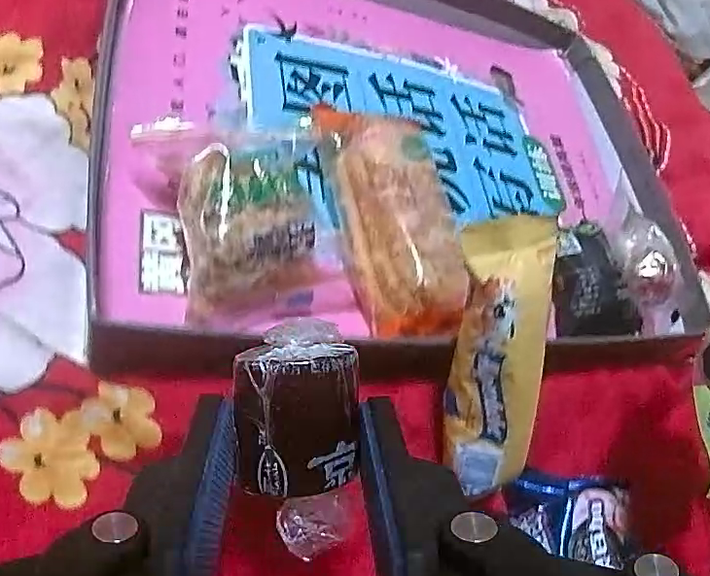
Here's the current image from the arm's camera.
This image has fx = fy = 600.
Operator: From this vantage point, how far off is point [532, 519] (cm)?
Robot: Around 21.9 centimetres.
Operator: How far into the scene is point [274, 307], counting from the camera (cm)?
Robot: It's roughly 19.3 centimetres from the lens.
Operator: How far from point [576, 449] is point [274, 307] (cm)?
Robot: They're about 14.9 centimetres apart.
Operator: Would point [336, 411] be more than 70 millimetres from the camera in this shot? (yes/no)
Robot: yes
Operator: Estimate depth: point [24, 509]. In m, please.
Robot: 0.135 metres or so.
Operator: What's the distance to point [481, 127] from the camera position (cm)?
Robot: I'd estimate 31.0 centimetres.
